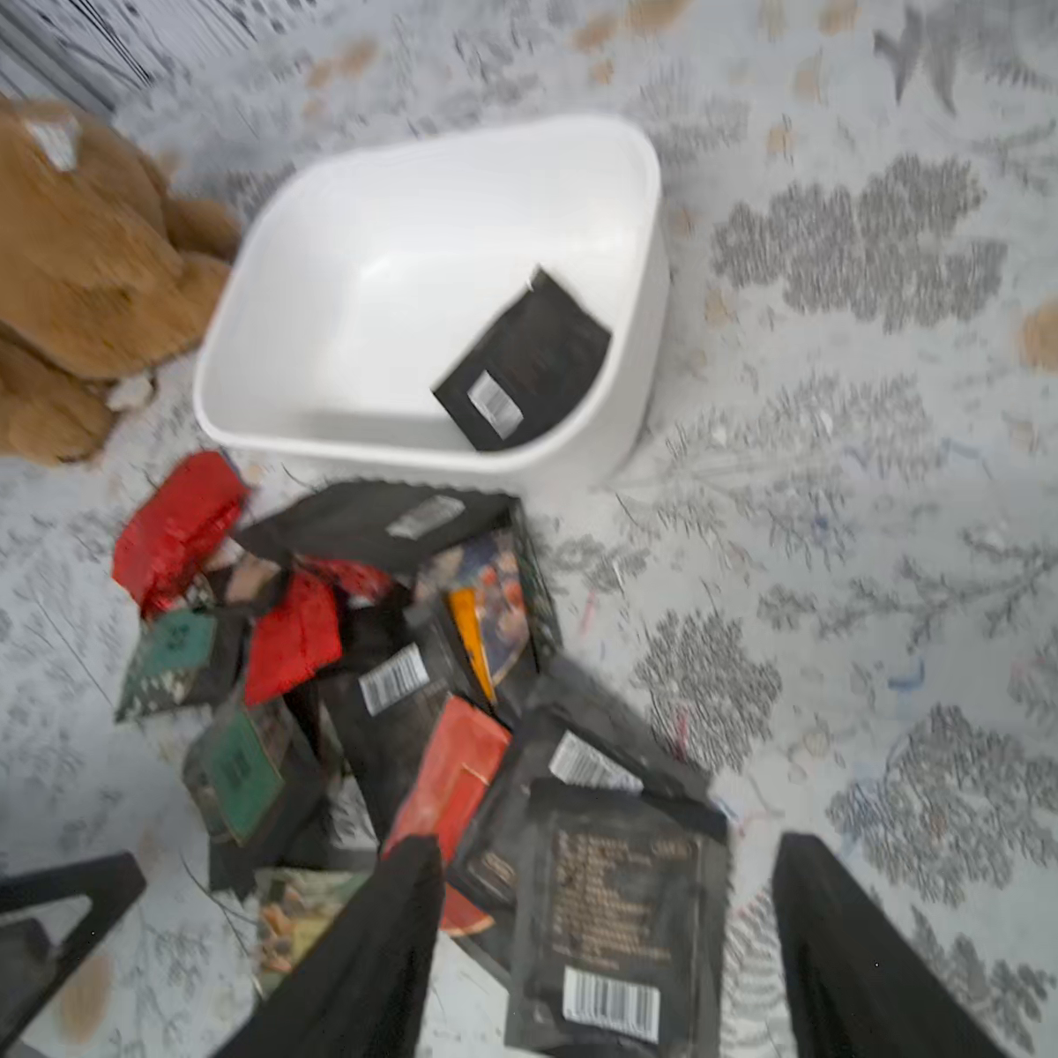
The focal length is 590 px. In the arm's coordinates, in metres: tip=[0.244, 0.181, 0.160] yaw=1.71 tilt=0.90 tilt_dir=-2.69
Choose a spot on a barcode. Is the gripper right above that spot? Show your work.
Barcode: pixel (612, 1004)
Where the gripper would land: (748, 820)
Error right in the image ≈ -0.054 m
Error up in the image ≈ -0.060 m
Image right, in the arm's axes = (cos(yaw), sin(yaw)) = (cos(1.71), sin(1.71)) = (-0.139, 0.990)
Image up, in the arm's axes = (-sin(yaw), cos(yaw)) = (-0.990, -0.139)
Move = error right × image right + error up × image up = -0.054 × (-0.139, 0.990) + (-0.060) × (-0.990, -0.139) = (0.067, -0.045) m
Goal = tip + move = (0.244, 0.181) + (0.067, -0.045) = (0.311, 0.136) m
Distance to move = √(0.067² + (-0.045)²) = 0.081 m
Lined up (within 0.02 m)? 0.081 ≥ 0.02, so no
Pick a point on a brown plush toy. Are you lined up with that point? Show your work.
Brown plush toy: pixel (89, 258)
Where the gripper would land: (748, 820)
Error right in the image ≈ -0.349 m
Error up in the image ≈ 0.276 m
Image right, in the arm's axes = (cos(yaw), sin(yaw)) = (cos(1.71), sin(1.71)) = (-0.139, 0.990)
Image up, in the arm's axes = (-sin(yaw), cos(yaw)) = (-0.990, -0.139)
Move = error right × image right + error up × image up = -0.349 × (-0.139, 0.990) + 0.276 × (-0.990, -0.139) = (-0.225, -0.384) m
Goal = tip + move = (0.244, 0.181) + (-0.225, -0.384) = (0.019, -0.203) m
Distance to move = √((-0.225)² + (-0.384)²) = 0.445 m
Lined up (within 0.02 m)? 0.445 ≥ 0.02, so no
